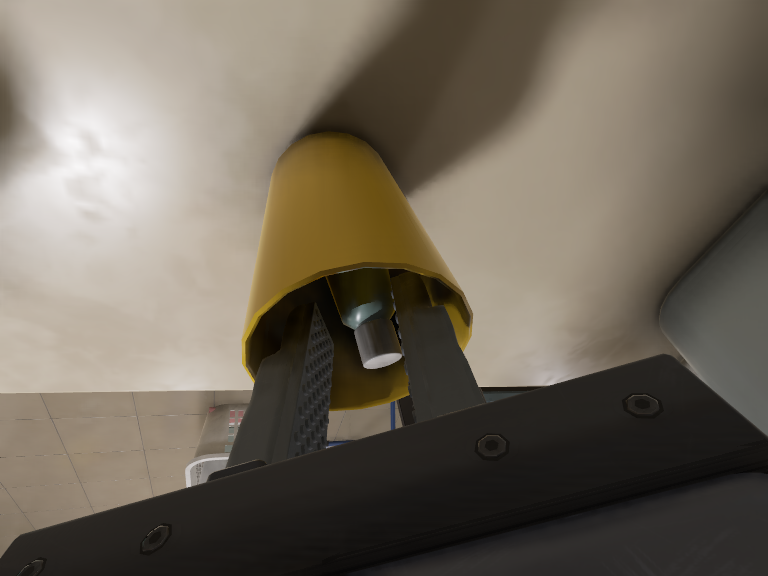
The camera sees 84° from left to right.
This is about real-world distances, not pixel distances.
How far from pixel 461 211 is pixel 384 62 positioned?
8.5cm

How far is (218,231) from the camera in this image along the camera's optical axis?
0.204m

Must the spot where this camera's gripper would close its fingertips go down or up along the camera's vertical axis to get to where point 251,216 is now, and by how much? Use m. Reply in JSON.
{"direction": "up", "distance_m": 0.043}

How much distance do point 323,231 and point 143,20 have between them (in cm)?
9.8

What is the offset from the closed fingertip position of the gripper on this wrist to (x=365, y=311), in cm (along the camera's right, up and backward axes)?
(0.2, 0.0, -0.1)

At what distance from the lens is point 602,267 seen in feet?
0.911

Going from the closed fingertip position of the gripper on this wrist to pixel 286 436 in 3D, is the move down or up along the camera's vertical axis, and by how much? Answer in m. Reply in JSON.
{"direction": "down", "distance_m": 0.024}

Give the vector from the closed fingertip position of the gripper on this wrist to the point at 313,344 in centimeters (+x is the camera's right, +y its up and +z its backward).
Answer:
(-1.4, -0.9, 2.3)

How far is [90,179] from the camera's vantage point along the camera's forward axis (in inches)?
6.89

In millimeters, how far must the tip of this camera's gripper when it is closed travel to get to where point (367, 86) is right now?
90

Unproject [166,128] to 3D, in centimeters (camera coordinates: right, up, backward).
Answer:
(-8.5, 6.2, -16.7)

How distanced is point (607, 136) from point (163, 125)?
0.200m

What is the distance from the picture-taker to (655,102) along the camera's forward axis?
0.200m

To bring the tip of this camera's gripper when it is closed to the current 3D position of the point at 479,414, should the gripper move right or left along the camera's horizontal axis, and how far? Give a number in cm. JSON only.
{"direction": "right", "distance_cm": 2.3}

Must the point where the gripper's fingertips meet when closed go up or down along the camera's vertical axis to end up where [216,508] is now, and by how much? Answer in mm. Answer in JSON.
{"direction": "down", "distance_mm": 24}

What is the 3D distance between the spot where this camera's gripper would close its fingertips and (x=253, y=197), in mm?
82

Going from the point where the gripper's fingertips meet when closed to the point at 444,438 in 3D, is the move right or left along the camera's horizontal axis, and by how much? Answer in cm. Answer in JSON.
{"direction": "right", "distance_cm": 1.7}

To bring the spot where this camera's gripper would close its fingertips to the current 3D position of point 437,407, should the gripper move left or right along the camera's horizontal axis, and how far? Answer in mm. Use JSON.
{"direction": "right", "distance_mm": 19}

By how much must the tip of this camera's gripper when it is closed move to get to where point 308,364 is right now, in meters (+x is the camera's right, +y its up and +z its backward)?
(-0.013, -0.013, 0.034)

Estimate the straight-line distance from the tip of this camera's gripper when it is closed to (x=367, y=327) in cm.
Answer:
0.6
